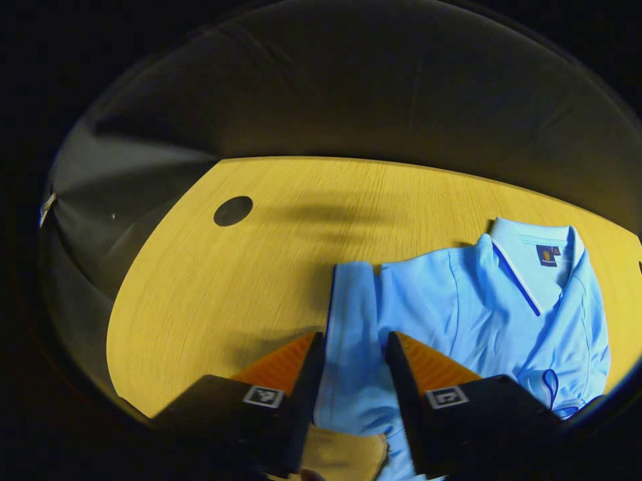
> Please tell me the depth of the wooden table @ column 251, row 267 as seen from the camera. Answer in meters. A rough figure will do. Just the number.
0.19
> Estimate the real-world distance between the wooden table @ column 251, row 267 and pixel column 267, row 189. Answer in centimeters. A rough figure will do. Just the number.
12
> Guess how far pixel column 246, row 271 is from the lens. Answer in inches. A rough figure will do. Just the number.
7
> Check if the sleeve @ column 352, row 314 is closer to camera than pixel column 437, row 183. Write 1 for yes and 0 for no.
1
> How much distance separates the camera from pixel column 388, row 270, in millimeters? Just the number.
165
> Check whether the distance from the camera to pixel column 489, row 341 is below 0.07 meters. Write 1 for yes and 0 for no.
0
